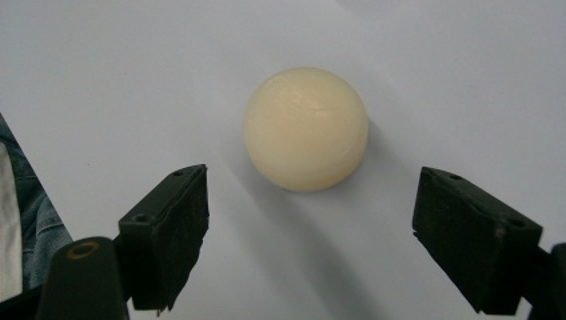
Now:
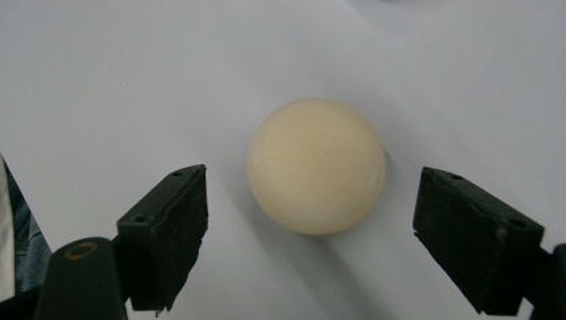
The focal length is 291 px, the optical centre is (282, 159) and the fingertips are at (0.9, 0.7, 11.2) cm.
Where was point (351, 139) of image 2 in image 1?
[336, 99]
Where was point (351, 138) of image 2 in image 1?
[336, 98]
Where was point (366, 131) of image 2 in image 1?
[349, 92]
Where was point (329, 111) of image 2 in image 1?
[314, 76]
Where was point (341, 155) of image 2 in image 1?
[327, 112]
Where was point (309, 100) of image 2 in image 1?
[296, 70]
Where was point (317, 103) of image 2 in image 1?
[303, 71]
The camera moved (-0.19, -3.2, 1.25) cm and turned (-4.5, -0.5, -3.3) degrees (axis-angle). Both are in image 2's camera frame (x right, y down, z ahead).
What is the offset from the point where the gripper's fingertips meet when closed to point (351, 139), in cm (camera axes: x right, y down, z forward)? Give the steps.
Match in image 1: (336, 99)
Lens distortion: small
Without the rotation = (336, 99) rotated by (4.5, 0.5, 3.3) degrees = (344, 78)
Parallax in y = 78 - 139 = -61 px
Pixels from centre = 78 - 159 = -81 px
Depth = (focal length * move down - pixels from centre * move ahead) / parallax = (291 * (-3.2) - (-81) * 1.25) / (-61) = (-931.2 - (-101.25)) / (-61) = -829.95 / (-61) = 13.6 cm
Right of the camera = (x - centre x) * depth / focal length = (351 - 282) * 13.6 / 291 = 3.2 cm
Down from the camera = (y - centre y) * depth / focal length = (139 - 159) * 13.6 / 291 = -0.9 cm
Offset = (right, down, depth) - fingertips = (3.2, -0.9, 13.6) - (0.9, 0.7, 11.2) = (2.3, -1.6, 2.4) cm
Would the fingertips close on that exact spot? no
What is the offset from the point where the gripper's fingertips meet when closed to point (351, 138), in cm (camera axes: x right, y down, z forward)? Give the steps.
Match in image 1: (336, 98)
Lens distortion: small
Without the rotation = (336, 98) rotated by (4.5, 0.5, 3.3) degrees = (344, 77)
Parallax in y = 77 - 138 = -61 px
Pixels from centre = 77 - 159 = -82 px
Depth = (focal length * move down - pixels from centre * move ahead) / parallax = (291 * (-3.2) - (-82) * 1.25) / (-61) = (-931.2 - (-102.5)) / (-61) = -828.7 / (-61) = 13.6 cm
Right of the camera = (x - centre x) * depth / focal length = (351 - 282) * 13.6 / 291 = 3.2 cm
Down from the camera = (y - centre y) * depth / focal length = (138 - 159) * 13.6 / 291 = -1.0 cm
Offset = (right, down, depth) - fingertips = (3.2, -1.0, 13.6) - (0.9, 0.7, 11.2) = (2.3, -1.7, 2.4) cm
Would the fingertips close on that exact spot? no
